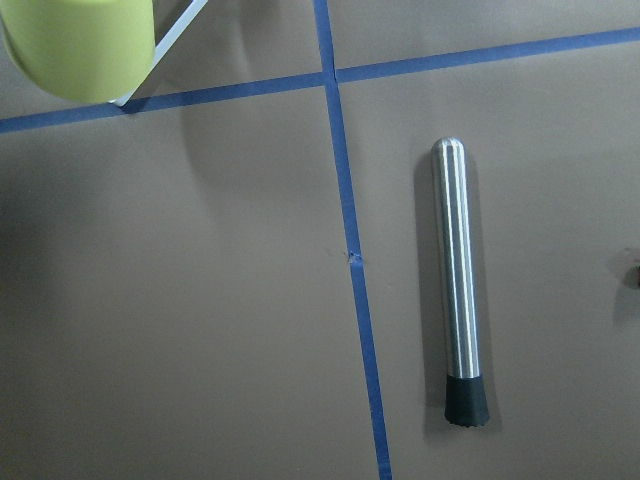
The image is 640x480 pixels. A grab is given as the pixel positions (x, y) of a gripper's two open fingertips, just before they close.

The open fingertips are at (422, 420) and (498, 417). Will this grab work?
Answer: No

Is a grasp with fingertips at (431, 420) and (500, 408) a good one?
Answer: No

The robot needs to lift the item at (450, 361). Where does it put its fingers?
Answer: [[425, 282], [484, 278]]

